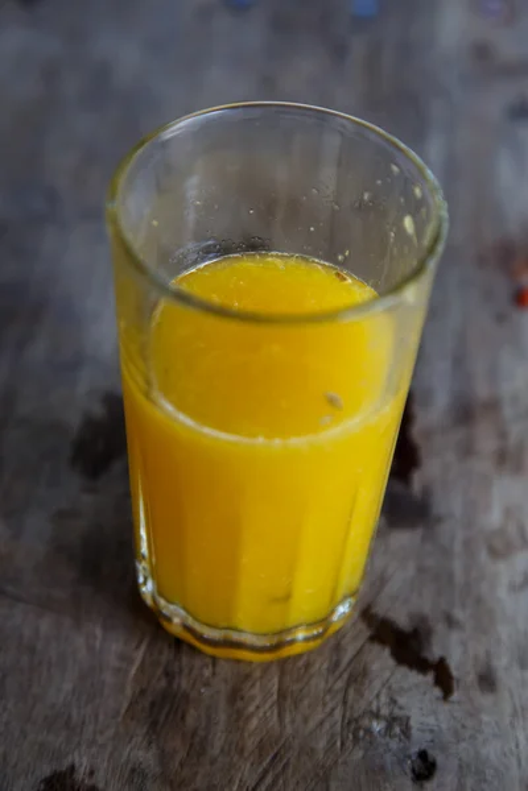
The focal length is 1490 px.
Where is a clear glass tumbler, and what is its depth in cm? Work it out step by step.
Position in the image: (226, 364)
Endpoints: (242, 657), (285, 107)
Apparent size = sqrt((285 - 242)**2 + (657 - 107)**2) = 552 px
True size ~ 13.3 cm
Distance = focal length * true size / apparent size = 1490 * 13.3 / 552 = 35.9 cm
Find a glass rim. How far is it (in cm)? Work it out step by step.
Position in the image: (285, 318)
Endpoints: (106, 210), (444, 239)
Apparent size = sqrt((444 - 106)**2 + (239 - 210)**2) = 339 px
True size ~ 7.3 cm
Distance = focal length * true size / apparent size = 1490 * 7.3 / 339 = 32.1 cm
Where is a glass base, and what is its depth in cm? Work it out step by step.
Position in the image: (235, 637)
Endpoints: (145, 603), (333, 632)
Apparent size = sqrt((333 - 145)**2 + (632 - 603)**2) = 190 px
True size ~ 5.0 cm
Distance = focal length * true size / apparent size = 1490 * 5.0 / 190 = 39.2 cm
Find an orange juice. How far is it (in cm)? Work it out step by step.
Position in the image: (260, 443)
Endpoints: (236, 653), (280, 257)
Apparent size = sqrt((280 - 236)**2 + (653 - 257)**2) = 398 px
True size ~ 9.3 cm
Distance = focal length * true size / apparent size = 1490 * 9.3 / 398 = 34.8 cm
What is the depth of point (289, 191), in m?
0.39
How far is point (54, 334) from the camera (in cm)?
46.3
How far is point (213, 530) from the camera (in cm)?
35.9
